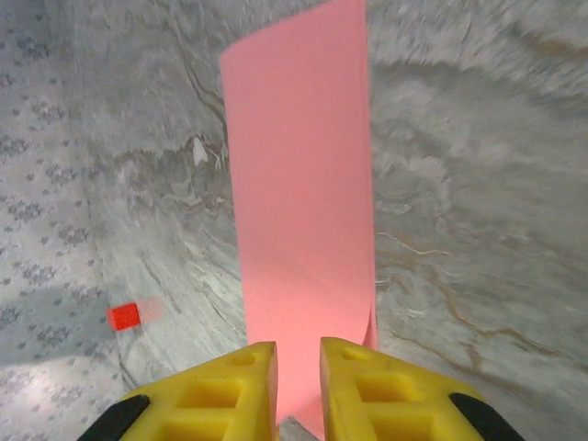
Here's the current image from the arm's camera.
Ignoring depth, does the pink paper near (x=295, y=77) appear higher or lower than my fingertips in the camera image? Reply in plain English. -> The pink paper near (x=295, y=77) is higher in the camera image.
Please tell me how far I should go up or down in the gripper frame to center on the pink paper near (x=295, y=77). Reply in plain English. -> Seen from the wrist camera, the pink paper near (x=295, y=77) sits off the gripper axis vertically, at 62 millimeters up.
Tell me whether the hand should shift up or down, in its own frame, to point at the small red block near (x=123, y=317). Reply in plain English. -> To aim directly at the small red block near (x=123, y=317), the end effector must shift, in its own frame, down.
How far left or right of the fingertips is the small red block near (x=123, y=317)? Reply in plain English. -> The side-to-side move that centers the gripper on the small red block near (x=123, y=317) is 225 millimeters left.
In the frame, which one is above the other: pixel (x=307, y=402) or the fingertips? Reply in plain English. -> The fingertips appear above pixel (x=307, y=402) in the frame.
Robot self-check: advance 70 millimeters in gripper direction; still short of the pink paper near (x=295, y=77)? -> Yep
